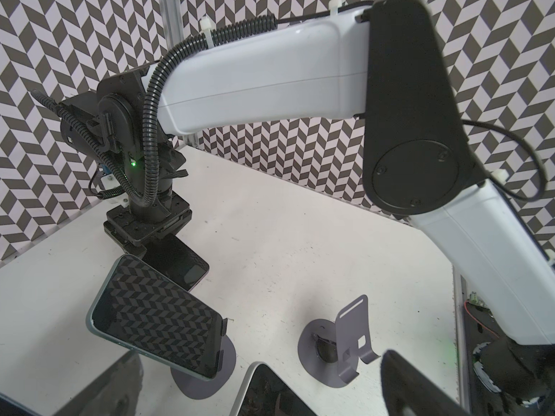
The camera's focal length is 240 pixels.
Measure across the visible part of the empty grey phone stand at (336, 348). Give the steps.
True size ≈ 10.0 cm
Edges: (302, 366), (369, 332)
Size in the image = √((369 − 302)² + (366 − 332)²) = 75 px
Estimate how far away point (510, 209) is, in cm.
17.7
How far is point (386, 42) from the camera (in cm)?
13.0
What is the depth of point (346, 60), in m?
0.147
